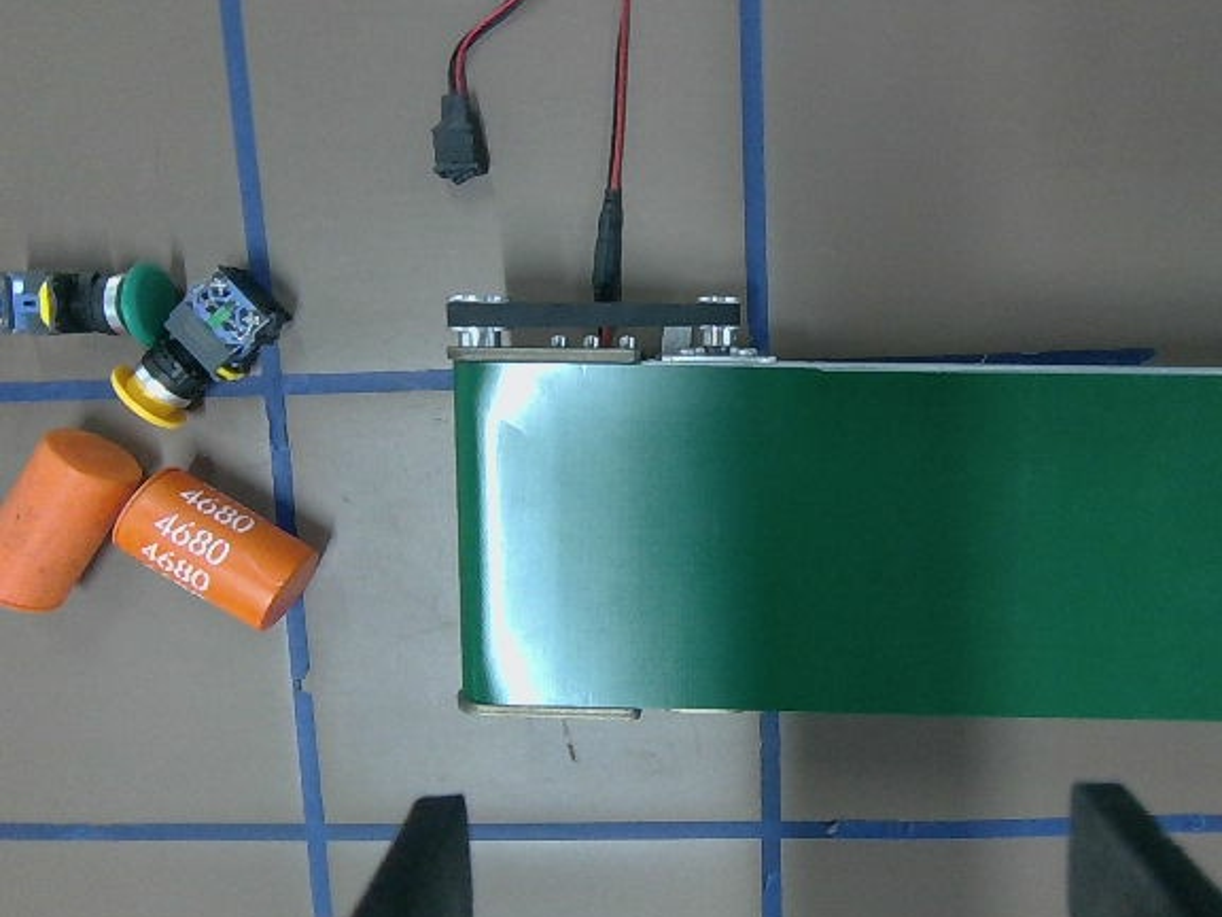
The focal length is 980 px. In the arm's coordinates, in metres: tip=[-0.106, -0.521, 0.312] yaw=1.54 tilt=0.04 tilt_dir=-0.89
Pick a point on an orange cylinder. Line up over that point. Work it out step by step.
Orange cylinder: at (181, 527)
Spot straight below the gripper: (736, 511)
Error right in the image ≈ -0.258 m
Error up in the image ≈ -0.011 m
Image right, in the arm's axes = (cos(yaw), sin(yaw)) = (cos(1.54), sin(1.54)) = (0.031, 1.000)
Image up, in the arm's axes = (-sin(yaw), cos(yaw)) = (-1.000, 0.031)
Move = error right * image right + error up * image up = -0.258 * (0.031, 1.000) + (-0.011) * (-1.000, 0.031) = (0.003, -0.258) m
Target = tip + move = (-0.106, -0.521) + (0.003, -0.258) = (-0.103, -0.779) m
Length of the move = sqrt(0.003^2 + (-0.258)^2) = 0.258 m
Lined up before moving (within 0.02 m)? 0.258 >= 0.02, so no
